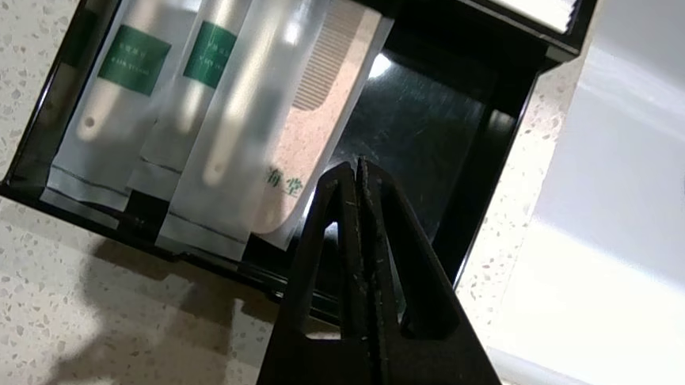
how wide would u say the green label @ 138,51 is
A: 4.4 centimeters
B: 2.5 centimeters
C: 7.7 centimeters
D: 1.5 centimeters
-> B
